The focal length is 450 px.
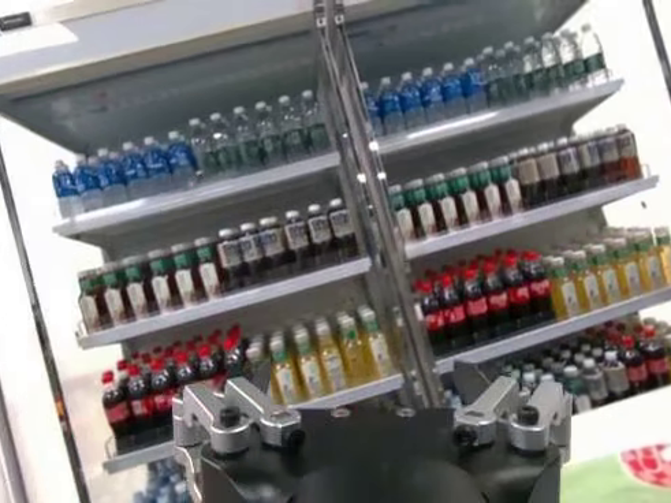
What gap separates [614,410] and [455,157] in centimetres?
124.8

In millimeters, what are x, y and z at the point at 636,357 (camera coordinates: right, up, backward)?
(932, -328, -1379)

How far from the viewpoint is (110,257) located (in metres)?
1.661

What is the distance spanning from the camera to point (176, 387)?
1.310 metres

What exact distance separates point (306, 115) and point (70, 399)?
142.1cm

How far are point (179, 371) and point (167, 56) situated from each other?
89.0cm

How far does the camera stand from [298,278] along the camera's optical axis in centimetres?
132.6

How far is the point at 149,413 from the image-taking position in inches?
50.76

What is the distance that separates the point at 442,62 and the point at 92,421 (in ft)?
6.395

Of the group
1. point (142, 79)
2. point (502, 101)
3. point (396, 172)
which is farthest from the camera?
point (396, 172)

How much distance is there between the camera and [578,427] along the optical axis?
0.622 metres

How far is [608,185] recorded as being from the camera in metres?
1.475

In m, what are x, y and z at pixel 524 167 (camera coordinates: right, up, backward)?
(0.603, 0.268, -1.439)

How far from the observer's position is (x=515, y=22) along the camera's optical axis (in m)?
1.611

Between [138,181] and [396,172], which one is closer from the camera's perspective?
[138,181]

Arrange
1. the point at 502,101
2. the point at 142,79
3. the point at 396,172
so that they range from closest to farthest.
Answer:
the point at 142,79 → the point at 502,101 → the point at 396,172

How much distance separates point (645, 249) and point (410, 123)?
33.50 inches

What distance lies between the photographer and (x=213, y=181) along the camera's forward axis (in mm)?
1411

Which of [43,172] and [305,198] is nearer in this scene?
[305,198]

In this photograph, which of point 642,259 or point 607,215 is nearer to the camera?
point 642,259

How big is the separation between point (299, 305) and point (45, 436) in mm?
1213

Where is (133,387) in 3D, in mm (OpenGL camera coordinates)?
(-584, -392, -1291)

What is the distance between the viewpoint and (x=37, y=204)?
184.0cm
